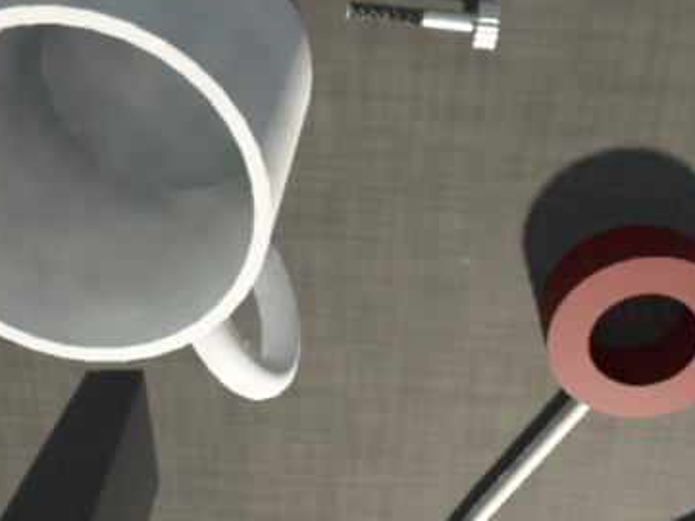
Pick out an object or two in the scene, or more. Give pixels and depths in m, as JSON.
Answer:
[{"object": "mug", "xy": [112, 154], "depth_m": 0.258}, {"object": "bolt", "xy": [437, 18], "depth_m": 0.229}]

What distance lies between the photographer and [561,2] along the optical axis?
0.234 m

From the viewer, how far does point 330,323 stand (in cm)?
28.7

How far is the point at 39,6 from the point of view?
0.159 m

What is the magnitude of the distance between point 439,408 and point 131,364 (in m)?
0.100

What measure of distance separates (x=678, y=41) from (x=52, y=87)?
0.166 m

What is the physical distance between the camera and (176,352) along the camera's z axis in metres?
0.296

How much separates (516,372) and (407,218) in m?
0.065

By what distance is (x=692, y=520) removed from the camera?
0.318 m

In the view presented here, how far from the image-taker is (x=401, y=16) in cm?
23.0

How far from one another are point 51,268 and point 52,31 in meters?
0.068

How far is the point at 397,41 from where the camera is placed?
0.241 m

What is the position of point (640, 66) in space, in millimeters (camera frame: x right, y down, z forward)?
(77, -51, 241)

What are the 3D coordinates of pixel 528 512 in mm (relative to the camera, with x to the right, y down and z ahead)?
(63, 87, 321)

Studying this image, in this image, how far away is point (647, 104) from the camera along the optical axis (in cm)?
24.6
